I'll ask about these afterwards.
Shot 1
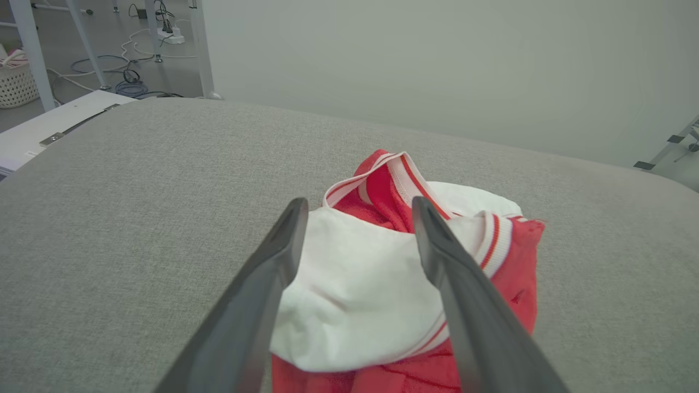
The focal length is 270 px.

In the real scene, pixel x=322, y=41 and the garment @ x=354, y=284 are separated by 54.4 cm, point to point.
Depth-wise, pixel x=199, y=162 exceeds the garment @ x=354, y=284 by 13.1 cm.
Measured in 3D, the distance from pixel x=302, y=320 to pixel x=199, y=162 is 21.6 cm.
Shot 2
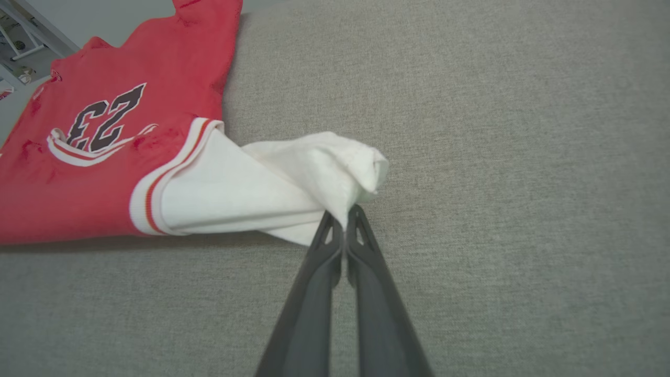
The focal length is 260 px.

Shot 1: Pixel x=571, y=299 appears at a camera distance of 22.2 cm.
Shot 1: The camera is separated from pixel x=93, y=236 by 19.9 cm.
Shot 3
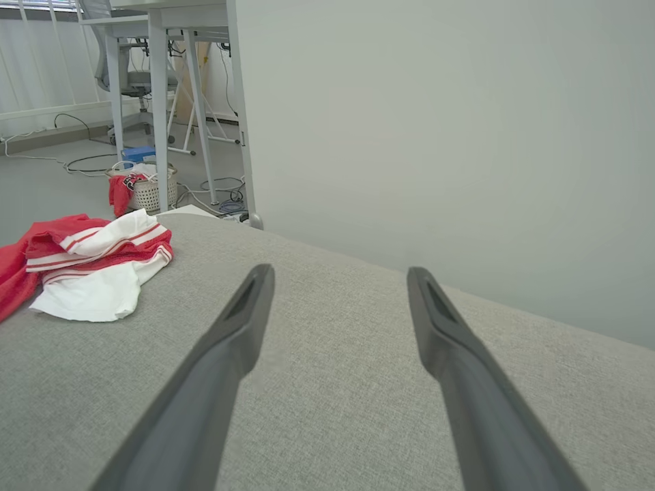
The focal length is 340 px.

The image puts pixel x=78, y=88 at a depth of 262.1 cm.
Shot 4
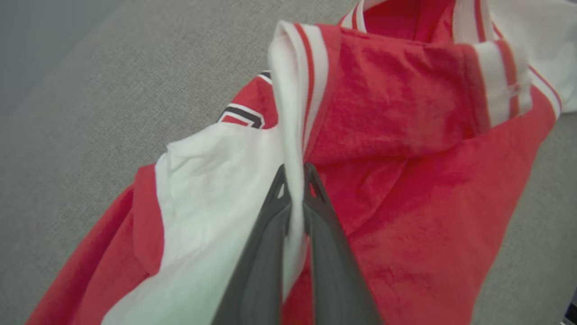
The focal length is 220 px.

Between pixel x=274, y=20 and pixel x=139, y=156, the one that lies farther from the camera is pixel x=274, y=20.
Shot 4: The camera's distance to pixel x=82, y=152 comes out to 16.5 cm.
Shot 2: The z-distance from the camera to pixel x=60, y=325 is 16.9 cm.
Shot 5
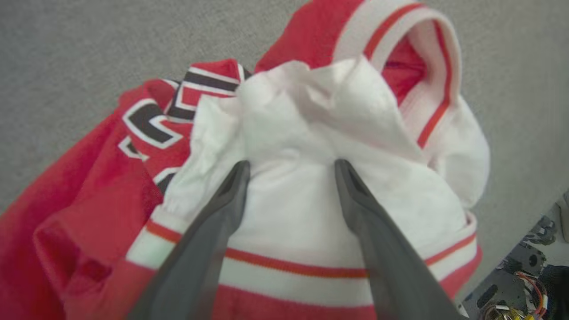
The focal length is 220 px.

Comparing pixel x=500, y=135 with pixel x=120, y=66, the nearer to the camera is pixel x=120, y=66.
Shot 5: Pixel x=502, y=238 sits 17.3 cm from the camera.
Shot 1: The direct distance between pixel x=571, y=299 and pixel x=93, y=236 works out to 39.5 cm.
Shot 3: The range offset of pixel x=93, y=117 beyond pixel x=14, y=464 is 252.3 cm.
